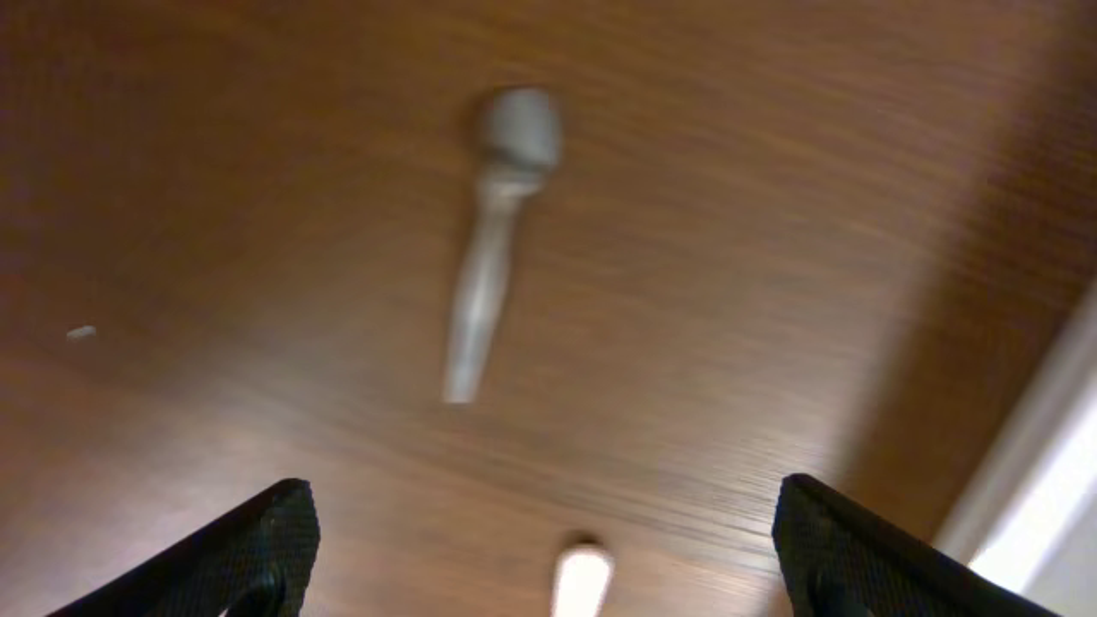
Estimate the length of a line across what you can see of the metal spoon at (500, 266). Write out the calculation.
Actual size: about 11.8 cm
Endpoints: (484, 366), (530, 89)
Size in the image = sqrt((530 - 484)^2 + (366 - 89)^2) = 281 px
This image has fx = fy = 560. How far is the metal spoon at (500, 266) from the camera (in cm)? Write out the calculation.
Depth = focal length * actual size / size in the image = 560 * 11.8 / 281 = 23.5 cm
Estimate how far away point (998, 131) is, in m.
0.209
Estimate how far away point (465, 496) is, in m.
0.276
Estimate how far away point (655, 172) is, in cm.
22.1
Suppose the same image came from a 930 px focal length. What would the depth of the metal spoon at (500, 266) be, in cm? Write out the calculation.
Depth = focal length * actual size / size in the image = 930 * 11.8 / 281 = 39.1 cm
